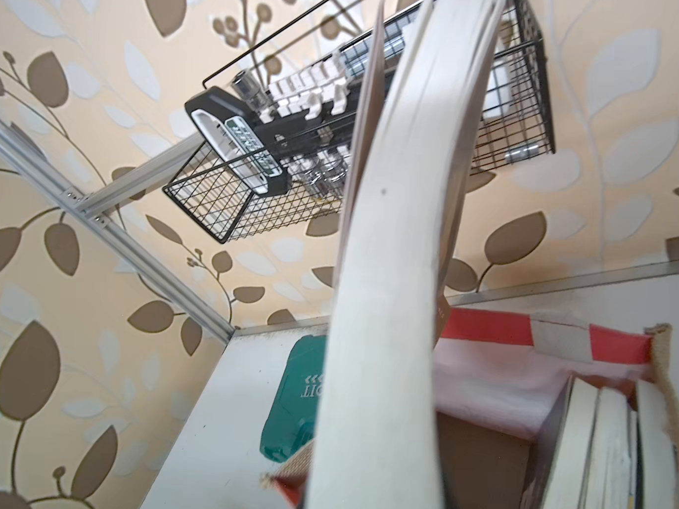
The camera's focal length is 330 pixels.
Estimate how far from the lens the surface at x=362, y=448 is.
52mm
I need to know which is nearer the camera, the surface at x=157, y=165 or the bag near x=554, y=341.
the bag near x=554, y=341
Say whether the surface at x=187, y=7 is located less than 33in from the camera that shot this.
yep
